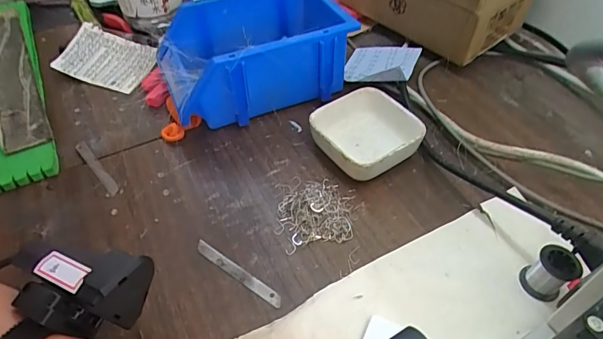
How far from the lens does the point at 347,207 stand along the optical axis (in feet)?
1.168

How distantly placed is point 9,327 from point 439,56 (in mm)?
464

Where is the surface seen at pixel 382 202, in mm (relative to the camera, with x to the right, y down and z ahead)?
(68, 28, 360)

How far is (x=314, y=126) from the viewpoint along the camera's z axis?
381 millimetres

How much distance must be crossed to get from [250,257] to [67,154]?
8.16 inches

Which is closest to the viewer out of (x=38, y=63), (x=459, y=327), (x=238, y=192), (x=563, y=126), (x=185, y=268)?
(x=459, y=327)

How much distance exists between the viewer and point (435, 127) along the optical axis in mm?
419

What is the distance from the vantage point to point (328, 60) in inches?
16.48

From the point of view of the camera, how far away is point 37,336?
0.212 m

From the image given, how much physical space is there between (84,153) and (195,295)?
186 mm

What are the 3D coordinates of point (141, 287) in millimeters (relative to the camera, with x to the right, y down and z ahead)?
(-90, 67, 240)

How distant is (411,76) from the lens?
459 mm

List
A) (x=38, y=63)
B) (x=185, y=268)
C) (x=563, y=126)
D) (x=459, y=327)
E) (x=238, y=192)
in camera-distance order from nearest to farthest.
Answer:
(x=459, y=327) → (x=185, y=268) → (x=238, y=192) → (x=563, y=126) → (x=38, y=63)

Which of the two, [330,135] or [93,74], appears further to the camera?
[93,74]

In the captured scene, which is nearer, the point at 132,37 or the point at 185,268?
the point at 185,268

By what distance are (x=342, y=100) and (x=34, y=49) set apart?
351 mm

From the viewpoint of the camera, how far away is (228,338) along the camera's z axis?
0.282m

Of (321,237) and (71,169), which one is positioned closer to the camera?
(321,237)

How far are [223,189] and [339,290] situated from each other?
0.135 meters

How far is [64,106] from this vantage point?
439mm

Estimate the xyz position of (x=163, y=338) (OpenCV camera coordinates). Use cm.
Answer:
(-9.3, 11.3, 28.5)

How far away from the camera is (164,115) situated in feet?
1.376

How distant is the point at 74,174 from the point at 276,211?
7.28 inches
